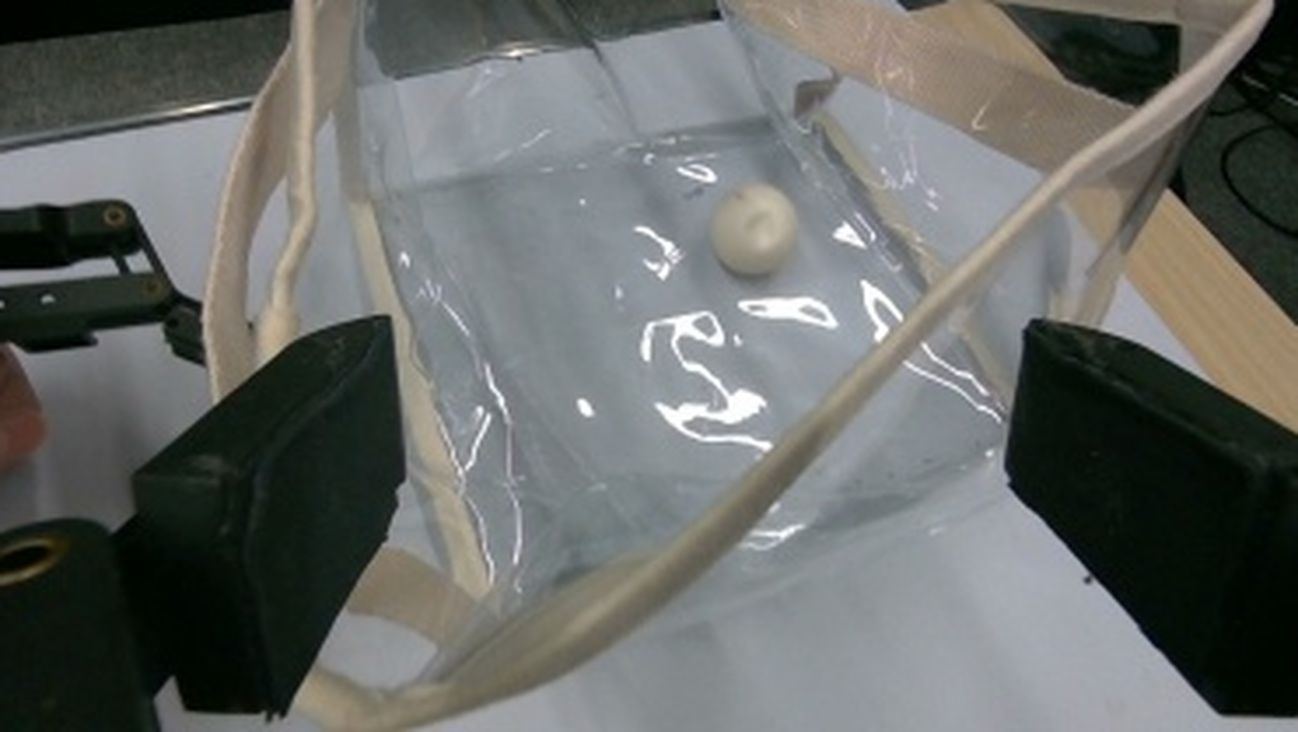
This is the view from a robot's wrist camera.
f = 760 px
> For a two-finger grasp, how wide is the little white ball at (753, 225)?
1.6 inches or so.
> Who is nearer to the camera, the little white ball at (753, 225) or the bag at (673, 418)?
The nearer one is the bag.
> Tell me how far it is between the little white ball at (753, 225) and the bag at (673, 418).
They're about 4.1 inches apart.
